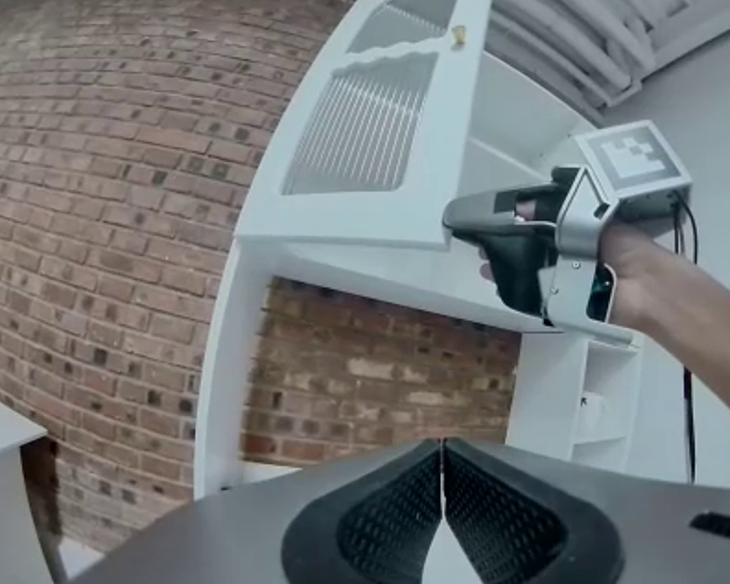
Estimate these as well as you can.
### between point (620,115) and point (611,325) which is further from camera
point (620,115)

### depth from camera for point (659,310)
Measure in cm. Number only.
11.9

### Say whether point (498,225) is located less than 8 centimeters from the camera that shot this. (yes/no)
No.

### Estimate the camera's range to point (327,341). Measure in cm. Number only.
71.0

### So which is further, point (653,437) or point (548,251)?
point (653,437)

### How far from point (659,310) is point (498,225)? Measure in cm. Number only.
13.5

### In three-dimensional space, how far apart are point (548,251) and point (327,341)? Measure in cm. Number only.
59.5

